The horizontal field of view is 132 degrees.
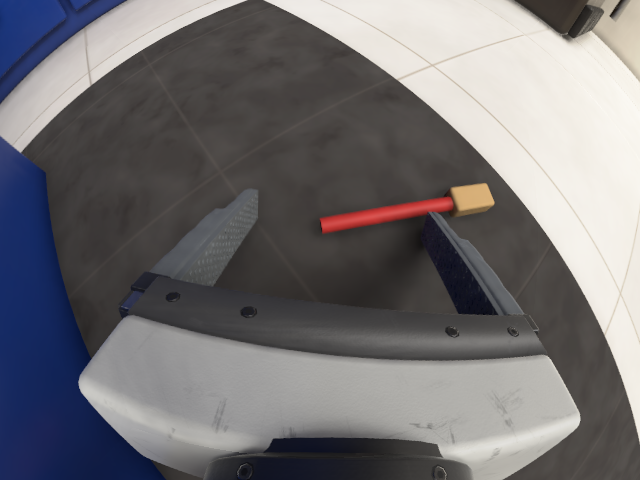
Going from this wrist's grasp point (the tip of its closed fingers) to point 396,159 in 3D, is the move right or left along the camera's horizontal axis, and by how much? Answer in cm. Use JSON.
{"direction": "right", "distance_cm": 5.2}

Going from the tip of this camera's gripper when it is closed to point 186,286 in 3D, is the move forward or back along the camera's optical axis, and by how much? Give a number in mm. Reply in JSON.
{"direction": "back", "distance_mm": 129}

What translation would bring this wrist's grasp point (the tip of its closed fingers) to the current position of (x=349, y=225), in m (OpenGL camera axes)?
(0.005, -0.009, 0.002)

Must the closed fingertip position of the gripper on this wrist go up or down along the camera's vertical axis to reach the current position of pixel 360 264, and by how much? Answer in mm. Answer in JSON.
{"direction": "down", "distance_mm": 38}

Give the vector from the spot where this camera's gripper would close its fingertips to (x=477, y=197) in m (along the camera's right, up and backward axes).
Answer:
(0.116, 0.016, 0.001)

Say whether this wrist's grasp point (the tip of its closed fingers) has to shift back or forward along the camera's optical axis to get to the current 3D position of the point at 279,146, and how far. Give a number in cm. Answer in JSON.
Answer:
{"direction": "forward", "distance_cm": 3.0}

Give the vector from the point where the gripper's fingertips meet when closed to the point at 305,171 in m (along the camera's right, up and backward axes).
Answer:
(-0.029, 0.038, -0.023)

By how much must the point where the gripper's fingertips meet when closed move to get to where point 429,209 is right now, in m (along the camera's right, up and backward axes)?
(0.070, 0.005, -0.001)

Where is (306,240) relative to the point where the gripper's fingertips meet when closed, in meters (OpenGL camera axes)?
(-0.027, -0.020, -0.004)

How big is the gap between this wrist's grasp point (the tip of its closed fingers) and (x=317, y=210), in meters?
0.022

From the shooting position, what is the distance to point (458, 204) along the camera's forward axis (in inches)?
8.03

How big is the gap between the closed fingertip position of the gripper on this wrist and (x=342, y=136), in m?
0.083

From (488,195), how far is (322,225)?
5.75 inches

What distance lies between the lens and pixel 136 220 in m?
0.213

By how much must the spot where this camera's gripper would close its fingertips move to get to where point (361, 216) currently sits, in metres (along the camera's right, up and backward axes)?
(0.014, -0.002, 0.003)

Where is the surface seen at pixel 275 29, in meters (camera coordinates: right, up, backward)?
(-0.061, 0.291, -0.303)

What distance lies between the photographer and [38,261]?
0.540ft

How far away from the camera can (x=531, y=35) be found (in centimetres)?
38.3
